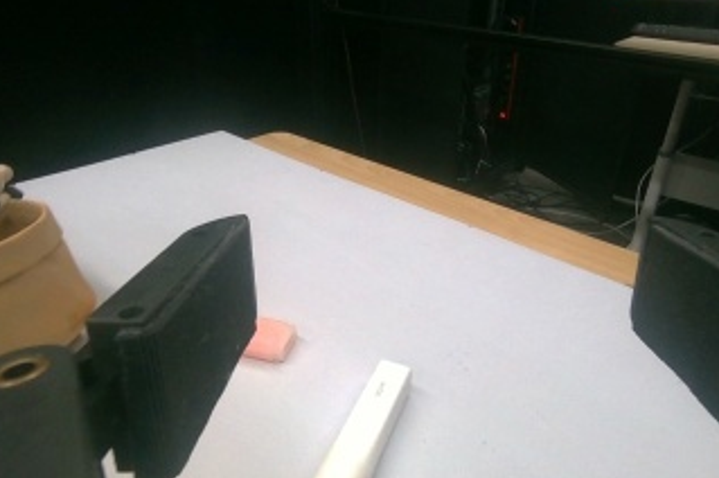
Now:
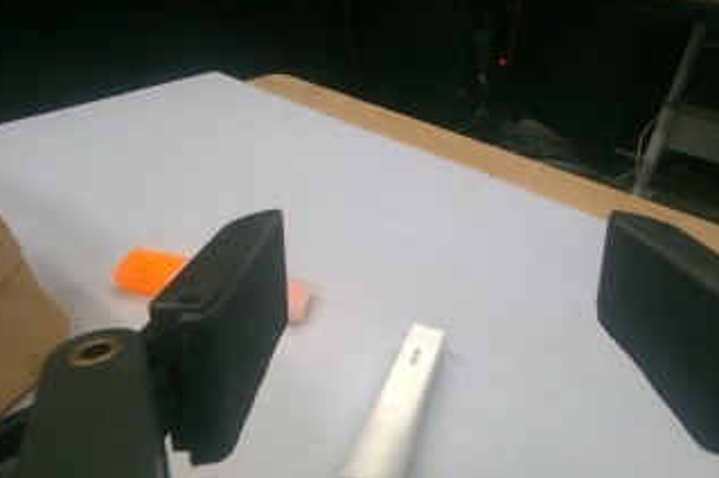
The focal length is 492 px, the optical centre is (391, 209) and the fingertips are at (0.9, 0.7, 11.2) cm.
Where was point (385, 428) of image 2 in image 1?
[345, 456]
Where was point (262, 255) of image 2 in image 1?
[221, 264]
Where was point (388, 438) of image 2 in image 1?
[348, 465]
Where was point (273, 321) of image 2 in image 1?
[235, 333]
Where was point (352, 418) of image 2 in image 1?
[319, 448]
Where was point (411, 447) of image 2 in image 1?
[370, 473]
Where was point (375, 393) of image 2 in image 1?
[340, 424]
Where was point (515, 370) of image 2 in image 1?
[476, 404]
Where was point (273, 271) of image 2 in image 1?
[235, 282]
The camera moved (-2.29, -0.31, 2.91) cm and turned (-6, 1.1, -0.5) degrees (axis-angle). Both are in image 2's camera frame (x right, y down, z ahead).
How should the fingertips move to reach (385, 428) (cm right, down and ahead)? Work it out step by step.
Match in image 1: (345, 456)
Lens distortion: small
Corrected for the turn = (345, 456) rotated by (6, -1.1, 0.5) degrees = (336, 394)
Parallax in x = 336 - 385 = -49 px
Pixels from centre = 336 - 391 = -55 px
Depth = (focal length * move right - pixels from centre * move ahead) / parallax = (492 * (-2.29) - (-55) * 2.91) / (-49) = (-1126.68 - (-160.05)) / (-49) = -966.63 / (-49) = 19.7 cm
Right of the camera = (x - centre x) * depth / focal length = (385 - 391) * 19.7 / 492 = -0.2 cm
Down from the camera = (y - centre y) * depth / focal length = (428 - 209) * 19.7 / 492 = 8.8 cm
Offset = (right, down, depth) - fingertips = (-0.2, 8.8, 19.7) - (0.9, 0.7, 11.2) = (-1.1, 8.1, 8.5) cm
Between the fingers? no
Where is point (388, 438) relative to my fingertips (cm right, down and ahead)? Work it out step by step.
Match in image 1: (348, 465)
Lens distortion: small
Corrected for the turn = (348, 465) rotated by (6, -1.1, 0.5) degrees = (339, 403)
Parallax in x = 339 - 388 = -49 px
Pixels from centre = 339 - 391 = -52 px
Depth = (focal length * move right - pixels from centre * move ahead) / parallax = (492 * (-2.29) - (-52) * 2.91) / (-49) = (-1126.68 - (-151.32)) / (-49) = -975.36 / (-49) = 19.9 cm
Right of the camera = (x - centre x) * depth / focal length = (388 - 391) * 19.9 / 492 = -0.1 cm
Down from the camera = (y - centre y) * depth / focal length = (438 - 209) * 19.9 / 492 = 9.3 cm
Offset = (right, down, depth) - fingertips = (-0.1, 9.3, 19.9) - (0.9, 0.7, 11.2) = (-1.0, 8.6, 8.7) cm
Between the fingers? no
